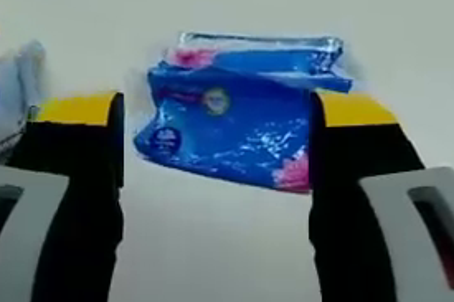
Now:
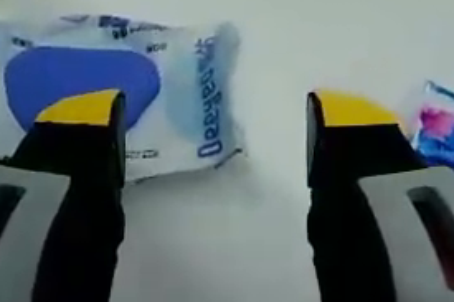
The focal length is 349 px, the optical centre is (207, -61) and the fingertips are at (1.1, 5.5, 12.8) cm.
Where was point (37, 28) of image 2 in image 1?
out of view
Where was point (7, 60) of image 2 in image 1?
out of view
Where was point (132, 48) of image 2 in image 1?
out of view
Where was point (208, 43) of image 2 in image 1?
[22, 59]
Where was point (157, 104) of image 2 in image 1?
out of view
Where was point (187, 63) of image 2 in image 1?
[11, 77]
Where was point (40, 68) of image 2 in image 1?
out of view
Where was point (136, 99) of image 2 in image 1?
out of view
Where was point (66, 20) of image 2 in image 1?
out of view
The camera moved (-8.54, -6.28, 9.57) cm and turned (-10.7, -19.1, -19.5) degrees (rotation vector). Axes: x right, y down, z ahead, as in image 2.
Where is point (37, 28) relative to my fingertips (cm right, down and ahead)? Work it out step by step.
In image 1: out of view, so can't triangulate
Estimated depth ≈ 24.1 cm
Right of the camera ≈ -13.2 cm
Down from the camera ≈ 6.9 cm
Offset = (right, down, depth) - fingertips = (-13.2, 6.9, 24.1) - (1.1, 5.5, 12.8) = (-14.3, 1.4, 11.3) cm
If I closed now, would that point be between the fingertips? no
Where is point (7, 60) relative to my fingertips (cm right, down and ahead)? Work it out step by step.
In image 1: out of view, so can't triangulate
Estimated depth ≈ 21.7 cm
Right of the camera ≈ -14.9 cm
Down from the camera ≈ 9.0 cm
Offset = (right, down, depth) - fingertips = (-14.9, 9.0, 21.7) - (1.1, 5.5, 12.8) = (-16.0, 3.5, 8.9) cm
If I closed now, would that point be between the fingertips? no
